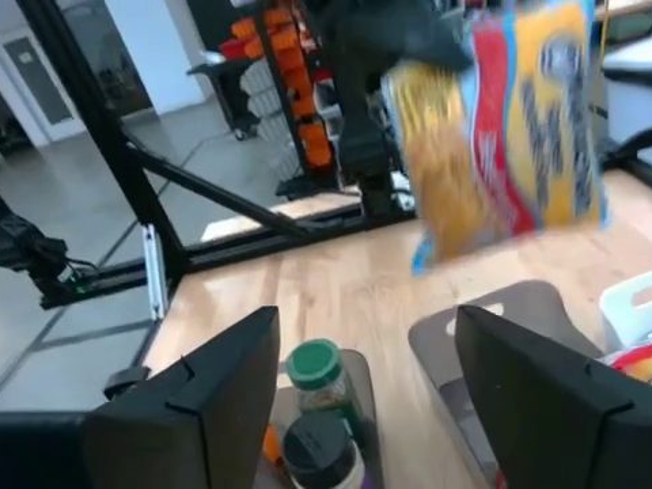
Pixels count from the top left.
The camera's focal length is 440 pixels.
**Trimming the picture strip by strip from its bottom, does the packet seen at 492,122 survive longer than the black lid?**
yes

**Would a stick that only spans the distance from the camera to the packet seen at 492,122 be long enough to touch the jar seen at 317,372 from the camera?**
no

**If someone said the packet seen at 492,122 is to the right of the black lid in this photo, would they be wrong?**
no

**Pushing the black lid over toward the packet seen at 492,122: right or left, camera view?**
right

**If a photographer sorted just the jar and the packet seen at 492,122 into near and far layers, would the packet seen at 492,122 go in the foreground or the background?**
the foreground

